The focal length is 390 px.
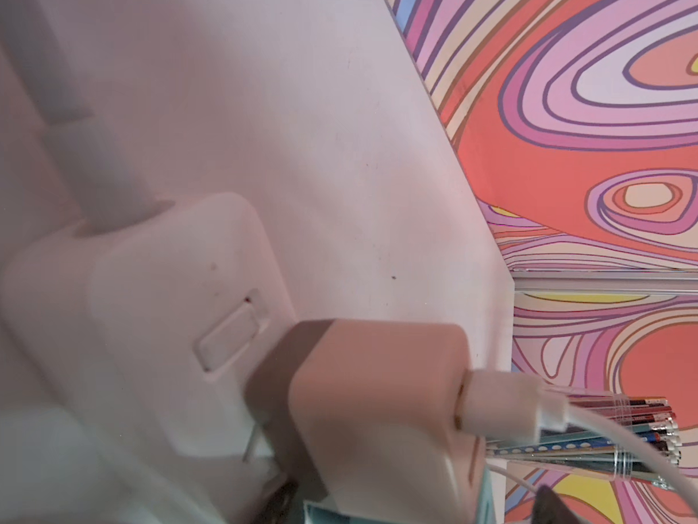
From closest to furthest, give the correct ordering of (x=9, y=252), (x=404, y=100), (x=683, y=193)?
1. (x=9, y=252)
2. (x=404, y=100)
3. (x=683, y=193)

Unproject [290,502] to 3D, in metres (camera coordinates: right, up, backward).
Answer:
(-0.013, -0.051, -0.087)

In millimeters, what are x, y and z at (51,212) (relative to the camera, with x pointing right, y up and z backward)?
(-55, 8, -83)

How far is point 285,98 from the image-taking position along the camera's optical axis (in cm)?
14.1

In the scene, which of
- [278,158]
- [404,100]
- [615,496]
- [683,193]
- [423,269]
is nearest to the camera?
[278,158]

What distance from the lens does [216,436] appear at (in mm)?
81

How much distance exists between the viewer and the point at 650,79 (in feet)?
0.873

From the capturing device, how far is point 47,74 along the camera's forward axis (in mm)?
84

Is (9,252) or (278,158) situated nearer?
(9,252)

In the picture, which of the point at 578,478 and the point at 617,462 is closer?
the point at 617,462

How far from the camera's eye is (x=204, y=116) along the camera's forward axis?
0.370 ft

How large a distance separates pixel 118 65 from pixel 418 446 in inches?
3.90

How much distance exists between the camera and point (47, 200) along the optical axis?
0.083 meters

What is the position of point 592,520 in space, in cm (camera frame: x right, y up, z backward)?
(38.9, -38.8, -53.8)

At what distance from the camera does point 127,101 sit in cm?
9.6

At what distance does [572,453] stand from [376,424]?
1.267 ft

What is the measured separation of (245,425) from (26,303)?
0.043m

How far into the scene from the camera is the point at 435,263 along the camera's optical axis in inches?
10.86

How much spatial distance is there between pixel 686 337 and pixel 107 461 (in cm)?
76.5

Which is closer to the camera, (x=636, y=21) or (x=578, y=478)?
(x=636, y=21)

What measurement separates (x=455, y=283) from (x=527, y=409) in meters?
0.253

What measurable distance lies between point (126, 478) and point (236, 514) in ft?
0.082

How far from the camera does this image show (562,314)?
65.9 centimetres
